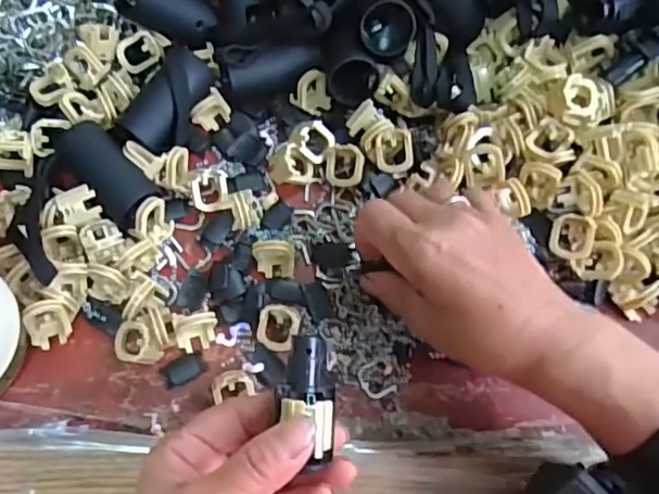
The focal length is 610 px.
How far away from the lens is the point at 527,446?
0.33m

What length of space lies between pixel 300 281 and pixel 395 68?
0.14m

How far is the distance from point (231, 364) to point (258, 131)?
0.14 meters

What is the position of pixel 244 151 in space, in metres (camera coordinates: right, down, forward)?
(-0.053, -0.059, 0.372)

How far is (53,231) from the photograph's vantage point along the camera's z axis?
12.42 inches

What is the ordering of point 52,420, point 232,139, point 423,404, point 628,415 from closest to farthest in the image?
point 628,415 < point 52,420 < point 423,404 < point 232,139

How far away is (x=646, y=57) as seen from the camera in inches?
14.48

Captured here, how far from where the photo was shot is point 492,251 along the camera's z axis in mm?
292

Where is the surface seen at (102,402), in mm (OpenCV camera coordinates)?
(-119, 81, 308)

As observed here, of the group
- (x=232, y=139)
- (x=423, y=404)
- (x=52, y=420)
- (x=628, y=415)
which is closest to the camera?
(x=628, y=415)

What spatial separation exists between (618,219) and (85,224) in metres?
0.30

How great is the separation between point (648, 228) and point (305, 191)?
0.20 meters

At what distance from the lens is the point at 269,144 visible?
0.38 m

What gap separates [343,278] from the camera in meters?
0.35

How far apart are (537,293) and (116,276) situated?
0.683 ft

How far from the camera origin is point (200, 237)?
0.35m

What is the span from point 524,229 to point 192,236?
19.0 cm

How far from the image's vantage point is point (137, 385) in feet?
1.03

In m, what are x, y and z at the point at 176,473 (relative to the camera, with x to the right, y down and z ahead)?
(-0.062, 0.092, 0.243)

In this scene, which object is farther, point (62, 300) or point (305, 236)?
point (305, 236)

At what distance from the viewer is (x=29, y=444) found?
0.28 meters

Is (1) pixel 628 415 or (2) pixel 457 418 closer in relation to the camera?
(1) pixel 628 415

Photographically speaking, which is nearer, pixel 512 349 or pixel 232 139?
pixel 512 349
